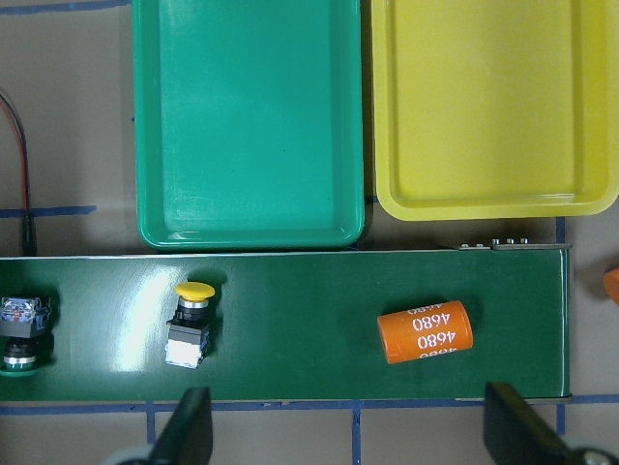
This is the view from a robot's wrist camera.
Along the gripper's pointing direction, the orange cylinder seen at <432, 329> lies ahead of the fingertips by 0.267 m.
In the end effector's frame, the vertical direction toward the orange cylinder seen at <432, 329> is down.
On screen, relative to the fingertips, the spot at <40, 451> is lower.
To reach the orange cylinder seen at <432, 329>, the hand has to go right.
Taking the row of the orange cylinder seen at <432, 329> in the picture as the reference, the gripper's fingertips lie below it.
